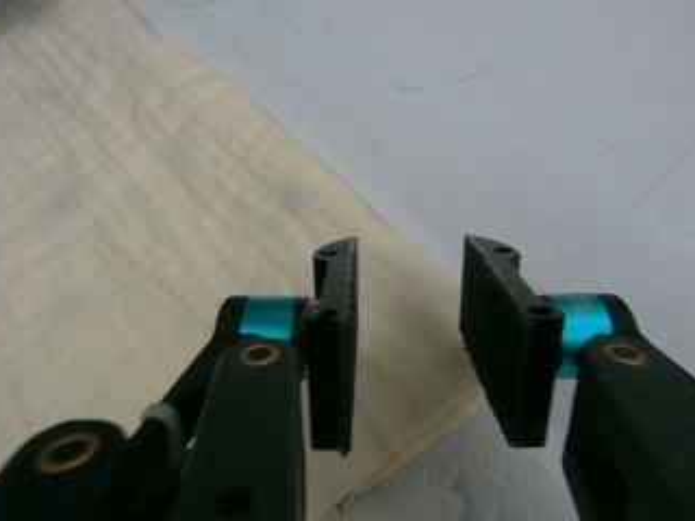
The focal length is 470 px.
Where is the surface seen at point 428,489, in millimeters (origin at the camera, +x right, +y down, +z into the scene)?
(21, 58, 118)

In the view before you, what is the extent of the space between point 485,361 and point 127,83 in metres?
0.213

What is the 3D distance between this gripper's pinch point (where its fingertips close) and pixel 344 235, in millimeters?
50

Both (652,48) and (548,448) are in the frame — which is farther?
(652,48)

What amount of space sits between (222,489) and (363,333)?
0.276 feet

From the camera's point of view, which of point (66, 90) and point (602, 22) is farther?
point (66, 90)

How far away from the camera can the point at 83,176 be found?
200 mm

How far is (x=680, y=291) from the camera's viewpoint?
0.125 metres

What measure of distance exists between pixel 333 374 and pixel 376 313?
0.060 metres

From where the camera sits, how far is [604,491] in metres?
0.059

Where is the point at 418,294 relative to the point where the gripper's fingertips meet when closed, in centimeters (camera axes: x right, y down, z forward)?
(0.7, 0.1, 1.9)

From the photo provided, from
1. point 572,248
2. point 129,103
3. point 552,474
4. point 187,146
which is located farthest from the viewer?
point 129,103

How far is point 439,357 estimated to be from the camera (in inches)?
4.42

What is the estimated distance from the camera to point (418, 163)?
16.5 cm

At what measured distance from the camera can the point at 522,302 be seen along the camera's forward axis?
0.240 feet

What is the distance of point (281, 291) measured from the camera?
0.154 m

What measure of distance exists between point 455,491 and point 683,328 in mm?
73

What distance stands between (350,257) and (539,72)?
126 mm

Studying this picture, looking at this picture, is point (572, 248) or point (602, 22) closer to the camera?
point (572, 248)

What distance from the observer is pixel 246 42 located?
0.215 m

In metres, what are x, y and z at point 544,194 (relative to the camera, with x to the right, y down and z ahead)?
(0.063, -0.021, 0.148)

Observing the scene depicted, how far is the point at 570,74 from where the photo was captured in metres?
0.167

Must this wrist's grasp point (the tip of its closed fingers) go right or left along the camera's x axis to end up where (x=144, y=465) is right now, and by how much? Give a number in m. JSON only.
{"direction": "left", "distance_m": 0.036}

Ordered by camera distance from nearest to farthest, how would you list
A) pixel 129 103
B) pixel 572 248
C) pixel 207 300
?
pixel 572 248 < pixel 207 300 < pixel 129 103

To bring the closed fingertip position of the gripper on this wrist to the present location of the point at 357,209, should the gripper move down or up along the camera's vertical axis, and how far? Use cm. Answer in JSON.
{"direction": "up", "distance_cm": 2.6}

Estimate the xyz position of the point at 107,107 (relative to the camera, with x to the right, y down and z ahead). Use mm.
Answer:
(-109, -70, 217)

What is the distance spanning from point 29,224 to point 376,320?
0.156m
